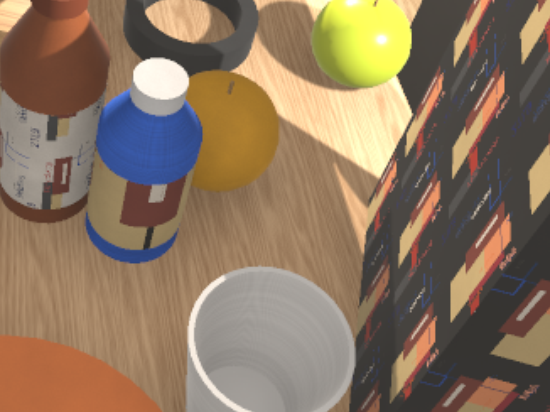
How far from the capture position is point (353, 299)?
0.593 meters

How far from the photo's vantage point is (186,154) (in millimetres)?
503

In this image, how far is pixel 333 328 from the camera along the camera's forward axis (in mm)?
486

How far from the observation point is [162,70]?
1.588 feet

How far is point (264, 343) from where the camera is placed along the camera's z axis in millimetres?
527

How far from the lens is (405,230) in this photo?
51.8 centimetres

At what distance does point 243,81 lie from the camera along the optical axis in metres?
0.582
